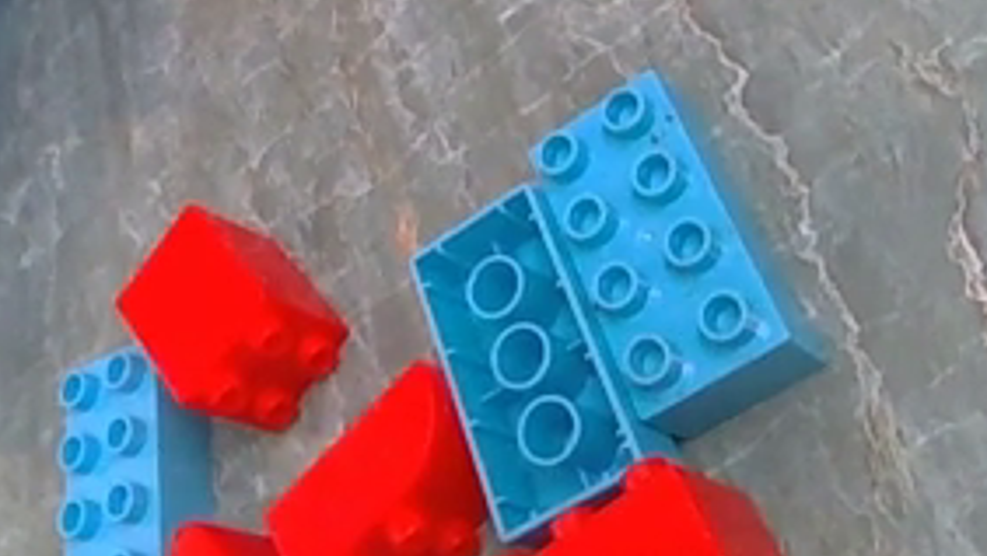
Question: Would it be wrong to say the red brick @ x=236, y=312 is in the right half of the picture?
a: no
b: yes
Answer: b

Question: If a hook dragged the red brick @ x=236, y=312 horizontally until it lined up with the picture's centre, would it move right or left?
a: left
b: right
Answer: b

